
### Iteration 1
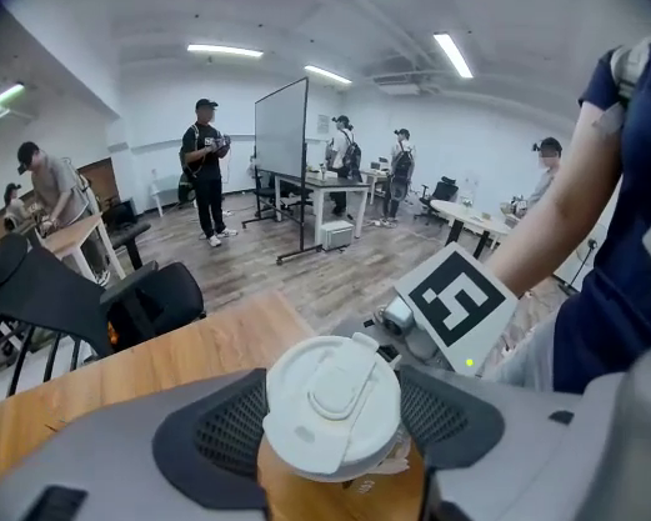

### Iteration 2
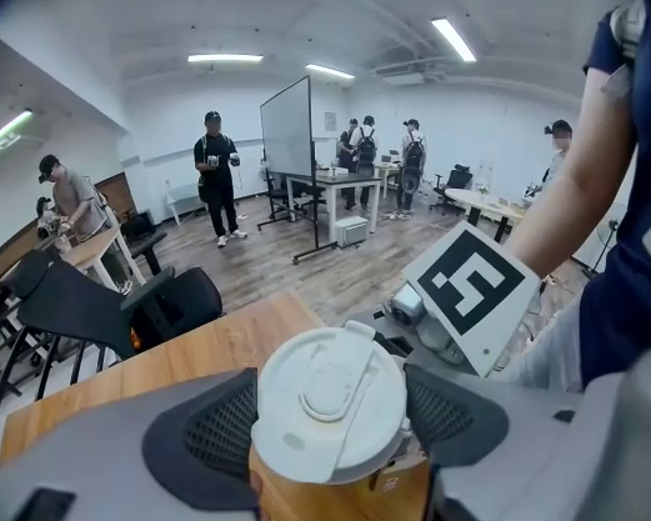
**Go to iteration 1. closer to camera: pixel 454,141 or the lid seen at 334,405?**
The lid seen at 334,405.

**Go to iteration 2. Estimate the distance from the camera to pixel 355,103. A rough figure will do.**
4.6 m.

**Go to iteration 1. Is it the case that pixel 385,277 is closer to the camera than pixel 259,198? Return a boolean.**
True

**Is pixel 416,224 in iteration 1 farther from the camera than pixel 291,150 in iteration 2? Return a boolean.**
True

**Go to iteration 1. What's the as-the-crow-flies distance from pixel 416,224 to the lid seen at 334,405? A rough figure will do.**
3.9 m.

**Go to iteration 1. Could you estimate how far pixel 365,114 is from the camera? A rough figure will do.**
4.4 m.

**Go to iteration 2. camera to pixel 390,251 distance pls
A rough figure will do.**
2.1 m.

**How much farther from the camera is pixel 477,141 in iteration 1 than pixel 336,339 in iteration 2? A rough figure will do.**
2.7 m.

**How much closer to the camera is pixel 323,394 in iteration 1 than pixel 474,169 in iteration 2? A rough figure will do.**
3.0 m.

